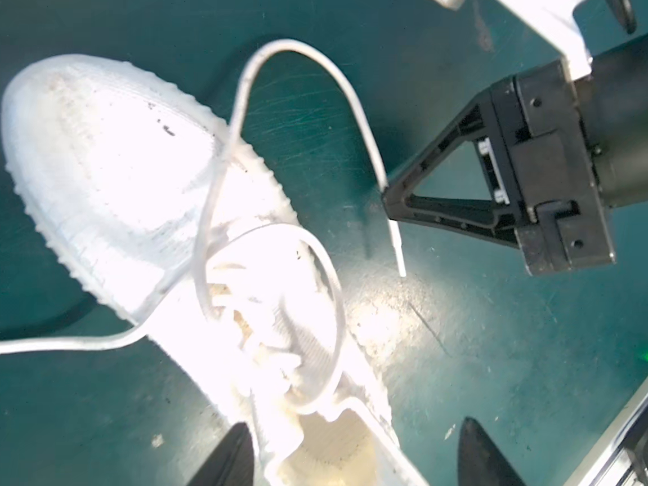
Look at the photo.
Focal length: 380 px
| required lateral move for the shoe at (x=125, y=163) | left |
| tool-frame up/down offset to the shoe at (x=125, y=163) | up 0.035 m |
